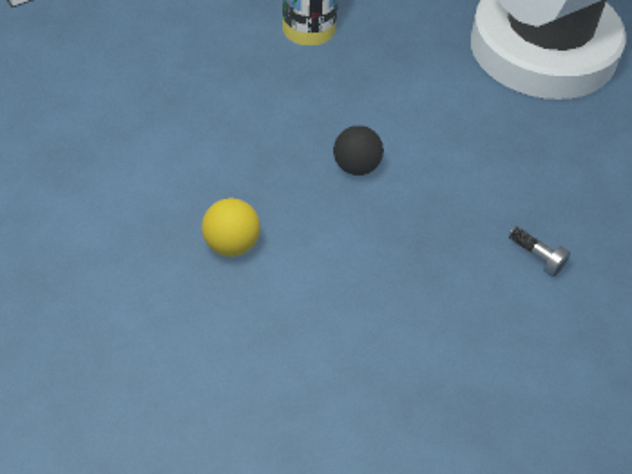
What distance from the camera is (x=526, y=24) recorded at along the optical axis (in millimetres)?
789

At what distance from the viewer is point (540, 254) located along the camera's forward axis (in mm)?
687

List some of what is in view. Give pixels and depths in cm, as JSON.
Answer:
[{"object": "ball", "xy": [230, 227], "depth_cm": 65.9}, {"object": "bolt", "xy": [542, 250], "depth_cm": 68.7}]

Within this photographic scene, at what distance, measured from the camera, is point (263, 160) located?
0.750 metres

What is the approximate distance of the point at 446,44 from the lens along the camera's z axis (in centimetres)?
84.5

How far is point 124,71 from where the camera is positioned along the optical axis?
804 mm

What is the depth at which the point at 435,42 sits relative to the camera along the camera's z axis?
84.6 cm

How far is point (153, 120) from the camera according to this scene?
2.528 ft
